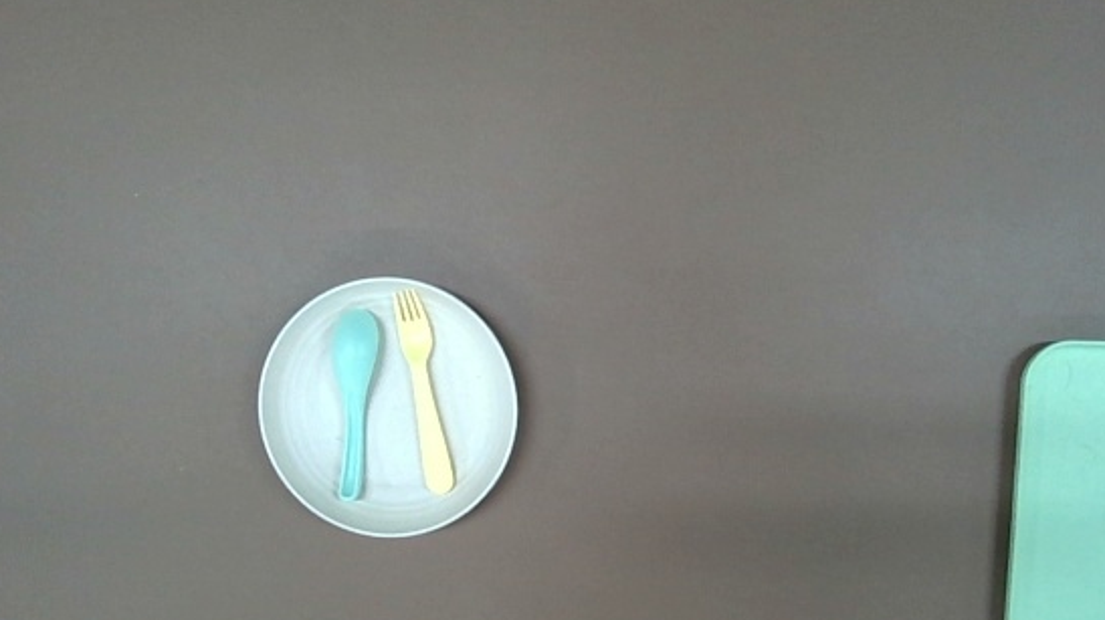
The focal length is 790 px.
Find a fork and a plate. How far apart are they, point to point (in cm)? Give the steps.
Fork: at (429, 417), depth ≈ 61.2 cm
Plate: at (297, 417), depth ≈ 62.0 cm
Gap across the image ≈ 10.6 cm
Depth gap = 62.0 - 61.2 = 0.8 cm
Total distance = sqrt(gap across the image^2 + depth gap^2) = sqrt(10.6^2 + 0.8^2) = 10.6 cm
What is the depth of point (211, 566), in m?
0.63
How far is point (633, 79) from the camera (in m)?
0.60
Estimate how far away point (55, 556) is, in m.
0.63
